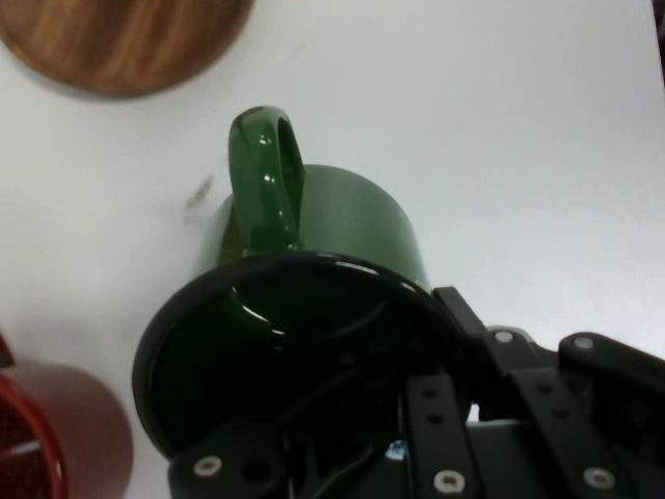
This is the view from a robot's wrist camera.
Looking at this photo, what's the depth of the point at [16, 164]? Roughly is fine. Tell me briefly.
Looks like 13 inches.
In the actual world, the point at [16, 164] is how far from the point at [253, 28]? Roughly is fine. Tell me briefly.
approx 6 inches
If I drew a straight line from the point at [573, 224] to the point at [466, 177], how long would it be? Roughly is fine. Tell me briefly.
approx 2 inches
